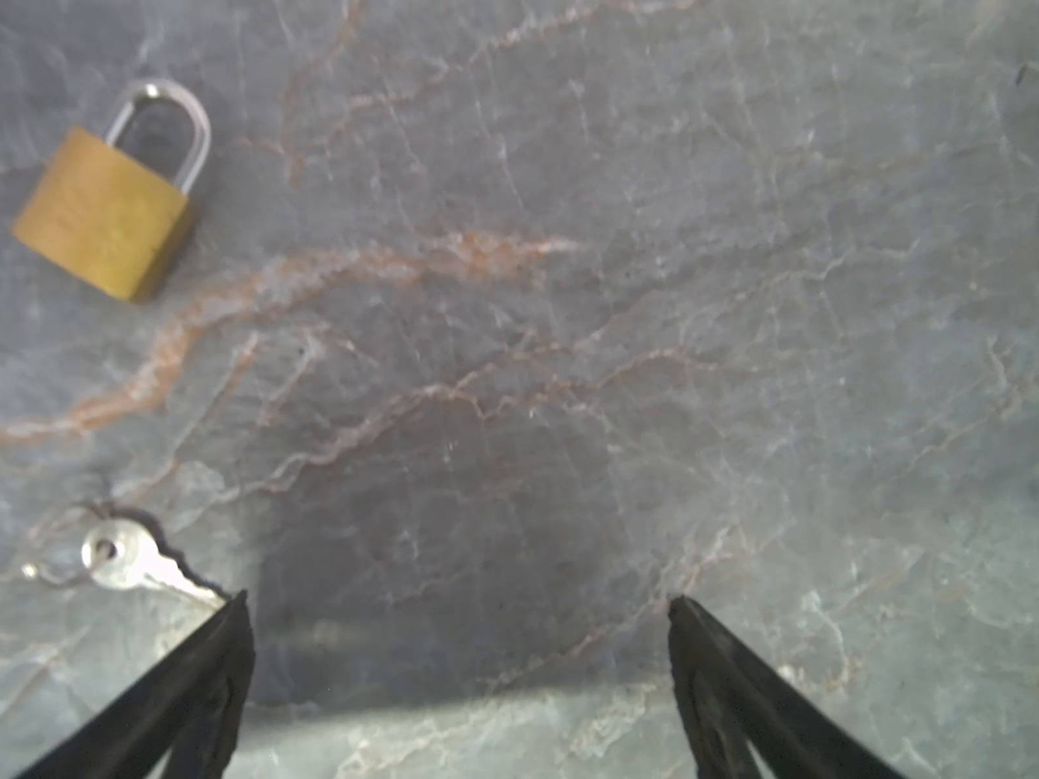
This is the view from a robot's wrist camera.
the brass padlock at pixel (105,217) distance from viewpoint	8.7 cm
